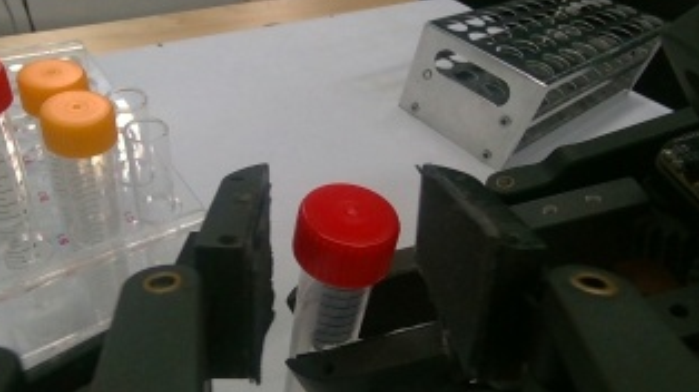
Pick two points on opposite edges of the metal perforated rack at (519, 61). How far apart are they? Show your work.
Actual size ≈ 10.9 cm
Opposite edges: (497, 7), (566, 121)
Size in the image = √((566 - 497)² + (121 - 7)²) = 133 px
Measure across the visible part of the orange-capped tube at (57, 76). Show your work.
Actual size ≈ 2.0 cm
Opposite edges: (20, 97), (78, 65)
Size in the image = √((78 - 20)² + (97 - 65)²) = 66 px
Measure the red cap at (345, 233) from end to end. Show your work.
Actual size ≈ 2.2 cm
Opposite edges: (334, 286), (356, 188)
Size in the image = √((356 - 334)² + (286 - 188)²) = 100 px
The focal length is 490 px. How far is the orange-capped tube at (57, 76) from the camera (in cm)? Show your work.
Distance = focal length · actual size / size in the image = 490 · 2.0 / 66 = 14.8 cm
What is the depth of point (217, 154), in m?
0.326
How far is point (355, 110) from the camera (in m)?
0.391
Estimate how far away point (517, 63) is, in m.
0.326
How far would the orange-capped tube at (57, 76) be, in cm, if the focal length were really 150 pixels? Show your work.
Distance = focal length · actual size / size in the image = 150 · 2.0 / 66 = 4.5 cm
